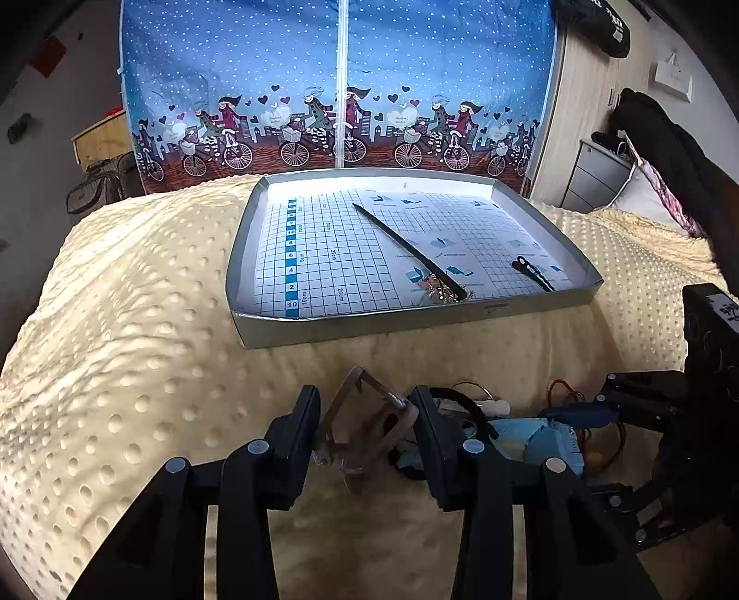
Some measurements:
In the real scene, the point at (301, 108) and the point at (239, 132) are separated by 214 millimetres, point to point.
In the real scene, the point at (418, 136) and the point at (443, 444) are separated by 941 millimetres, point to point.
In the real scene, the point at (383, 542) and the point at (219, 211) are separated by 337 millimetres, point to point.
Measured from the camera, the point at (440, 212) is 333 millimetres away.
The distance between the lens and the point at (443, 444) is 81 millimetres.
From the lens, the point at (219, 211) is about 278 millimetres away.
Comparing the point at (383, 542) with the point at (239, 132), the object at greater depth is the point at (239, 132).
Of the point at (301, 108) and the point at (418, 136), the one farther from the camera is the point at (418, 136).
